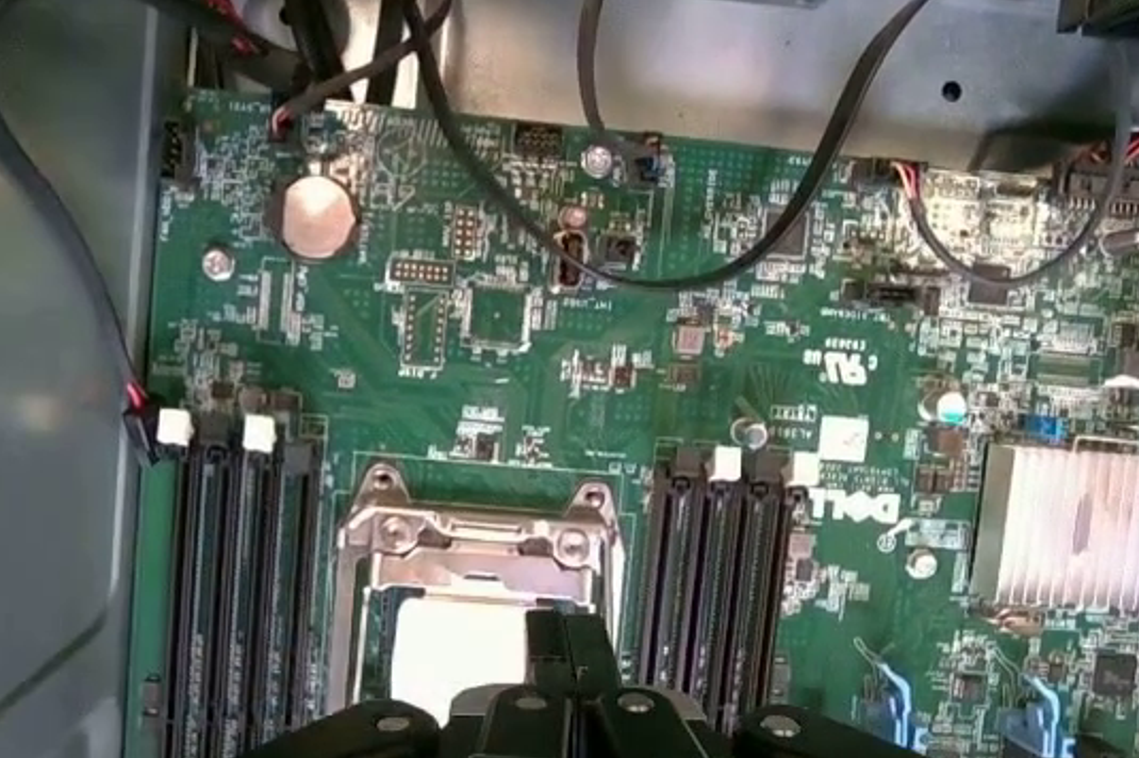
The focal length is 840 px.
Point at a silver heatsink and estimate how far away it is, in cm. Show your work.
Position in the image: (1067, 533)
Edge pixels: (1061, 606), (1077, 451)
Span in pixels = sqrt((1077 - 1061)**2 + (606 - 451)**2) = 156 px
True span ~ 4.2 cm
Distance from the camera = focal length * true span / span in pixels = 840 * 4.2 / 156 = 22.6 cm
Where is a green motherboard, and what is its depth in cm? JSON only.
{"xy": [448, 354], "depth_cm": 22.0}
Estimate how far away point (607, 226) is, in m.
0.220
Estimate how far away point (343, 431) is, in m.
0.220
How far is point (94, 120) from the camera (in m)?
0.179
